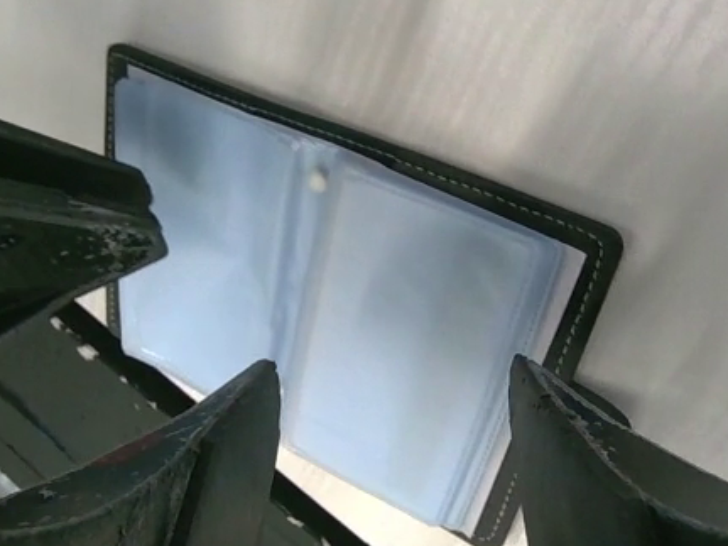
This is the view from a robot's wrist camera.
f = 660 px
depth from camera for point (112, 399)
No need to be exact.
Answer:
Around 11 in.
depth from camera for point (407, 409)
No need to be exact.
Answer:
Around 7 in.
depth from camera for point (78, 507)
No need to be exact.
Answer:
Around 3 in.
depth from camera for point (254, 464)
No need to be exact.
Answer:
Around 5 in.
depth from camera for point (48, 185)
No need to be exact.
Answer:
Around 7 in.
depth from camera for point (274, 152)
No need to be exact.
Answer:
Around 7 in.
